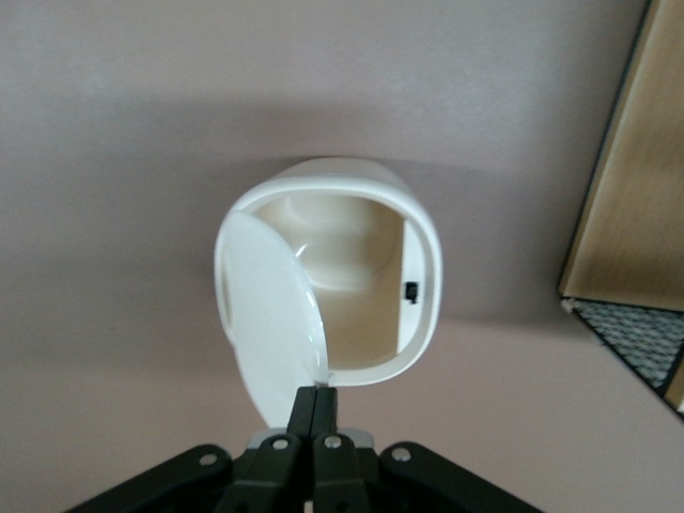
Relative to the camera, the wooden-topped crate seen at (631, 192) sits at a depth of 0.319m.
The 3D distance between the wooden-topped crate seen at (631, 192) and pixel (608, 208) comes to 0.019m.
From the lens, the small dark latch seen at (412, 292) is about 0.240m away.
The range from the camera to pixel (608, 208) is 0.326m.
